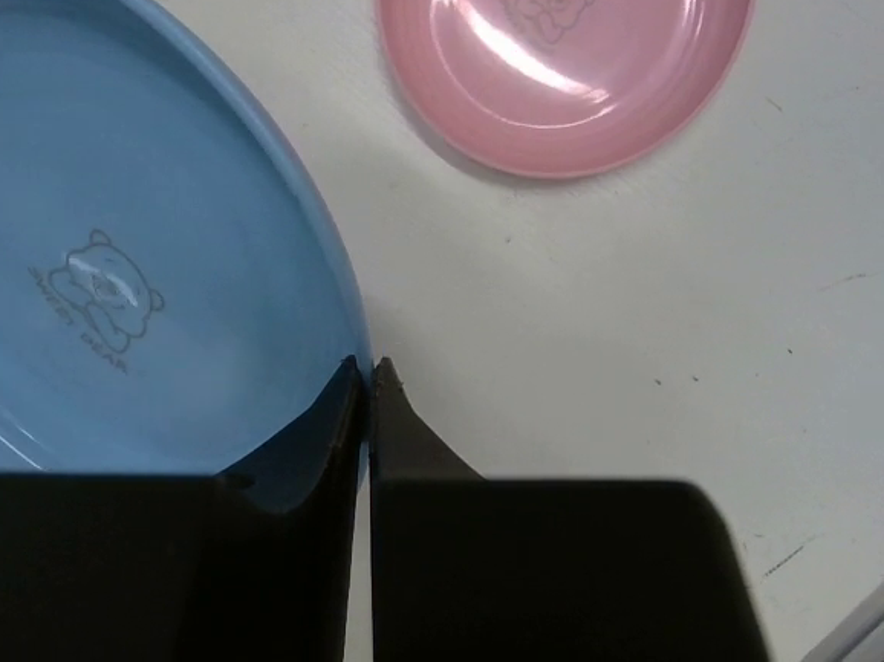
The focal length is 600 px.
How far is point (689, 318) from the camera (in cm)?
36.1
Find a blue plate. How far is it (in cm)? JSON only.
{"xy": [106, 234], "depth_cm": 17.6}
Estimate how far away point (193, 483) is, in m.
0.034
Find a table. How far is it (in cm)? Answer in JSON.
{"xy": [640, 326], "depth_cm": 36.5}
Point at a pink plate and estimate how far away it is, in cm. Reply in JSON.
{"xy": [566, 43], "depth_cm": 34.3}
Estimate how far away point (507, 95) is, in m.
0.352
